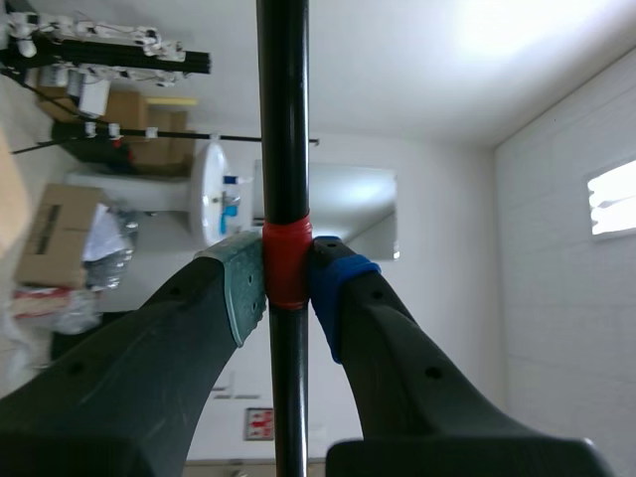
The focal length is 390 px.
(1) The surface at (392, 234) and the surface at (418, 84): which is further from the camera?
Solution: The surface at (392, 234).
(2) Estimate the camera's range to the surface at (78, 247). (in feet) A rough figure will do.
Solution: Approximately 6 ft.
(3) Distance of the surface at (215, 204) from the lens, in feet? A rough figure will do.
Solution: Approximately 7 ft.
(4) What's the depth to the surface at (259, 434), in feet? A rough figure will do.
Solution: Approximately 7 ft.
